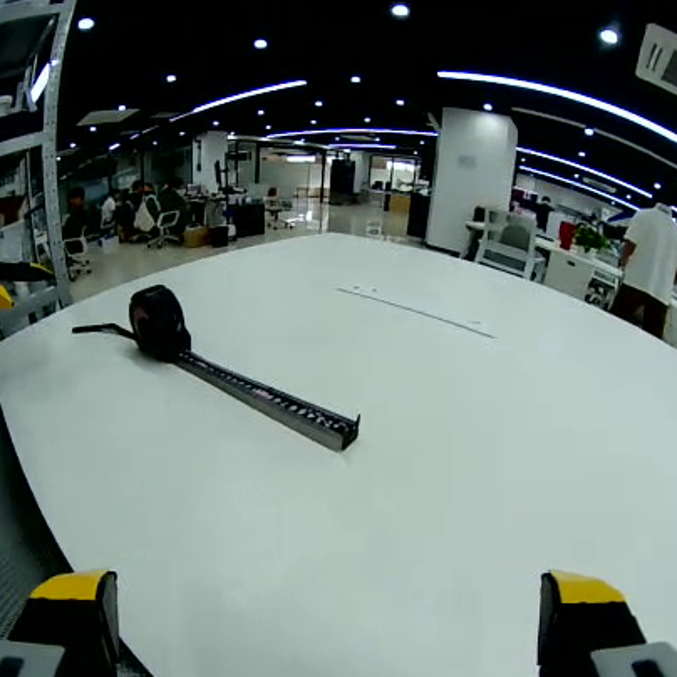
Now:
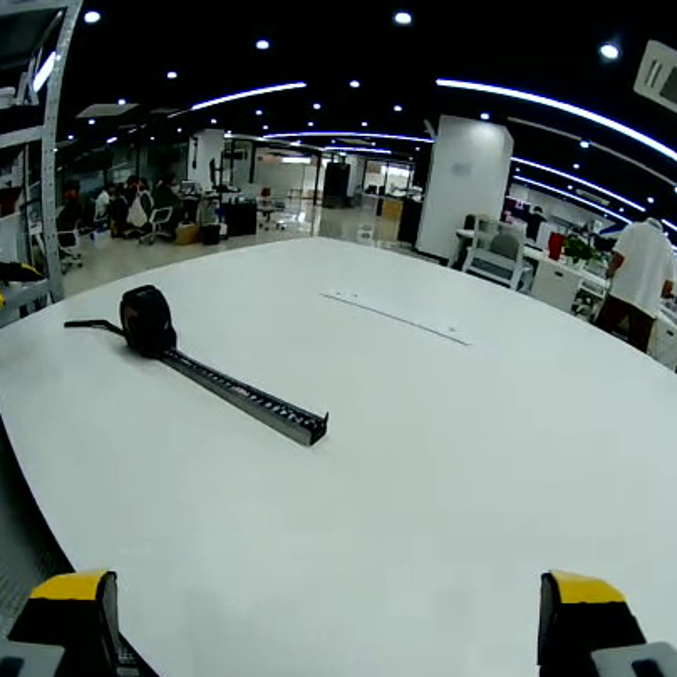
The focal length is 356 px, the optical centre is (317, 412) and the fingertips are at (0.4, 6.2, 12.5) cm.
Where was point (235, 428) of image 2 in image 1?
[257, 433]
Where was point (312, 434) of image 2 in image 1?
[344, 438]
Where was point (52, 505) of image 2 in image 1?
[58, 519]
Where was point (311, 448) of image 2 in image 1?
[341, 453]
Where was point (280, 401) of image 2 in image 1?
[307, 404]
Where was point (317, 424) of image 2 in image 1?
[348, 428]
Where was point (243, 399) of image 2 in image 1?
[266, 402]
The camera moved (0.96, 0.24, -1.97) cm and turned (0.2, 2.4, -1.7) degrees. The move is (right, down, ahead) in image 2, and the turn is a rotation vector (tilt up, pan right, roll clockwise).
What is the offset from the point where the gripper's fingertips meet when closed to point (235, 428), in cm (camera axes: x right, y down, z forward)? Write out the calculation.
In image 1: (257, 433)
Lens distortion: small
Without the rotation = (257, 433) rotated by (-0.2, -2.4, 1.7) degrees = (241, 432)
Shift in x = 241 - 235 = 6 px, too small to triangulate
Estimated depth: about 34.2 cm
Right of the camera = (x - centre x) * depth / focal length = (235 - 317) * 34.2 / 356 = -7.9 cm
Down from the camera = (y - centre y) * depth / focal length = (428 - 412) * 34.2 / 356 = 1.5 cm
Offset = (right, down, depth) - fingertips = (-7.9, 1.5, 34.2) - (0.4, 6.2, 12.5) = (-8.3, -4.7, 21.7) cm
Would closing now pinch that exact spot? no
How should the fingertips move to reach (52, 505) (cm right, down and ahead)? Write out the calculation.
In image 1: (58, 519)
Lens distortion: too large to triangulate
Estimated depth: about 23.6 cm
Right of the camera: about -22.7 cm
Down from the camera: about 8.0 cm
Offset = (right, down, depth) - fingertips = (-22.7, 8.0, 23.6) - (0.4, 6.2, 12.5) = (-23.1, 1.8, 11.1) cm
Would closing now pinch that exact spot? no
